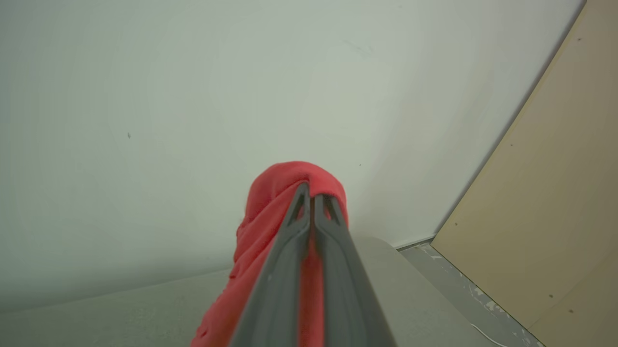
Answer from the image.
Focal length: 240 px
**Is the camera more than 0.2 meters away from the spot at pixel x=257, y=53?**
Yes.

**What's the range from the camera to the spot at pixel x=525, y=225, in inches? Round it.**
41

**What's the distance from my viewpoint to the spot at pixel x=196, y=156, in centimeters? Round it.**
49

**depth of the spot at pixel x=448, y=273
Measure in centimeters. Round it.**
125

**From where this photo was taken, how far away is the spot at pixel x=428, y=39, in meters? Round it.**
0.65

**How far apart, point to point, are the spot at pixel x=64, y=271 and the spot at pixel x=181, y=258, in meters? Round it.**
0.23

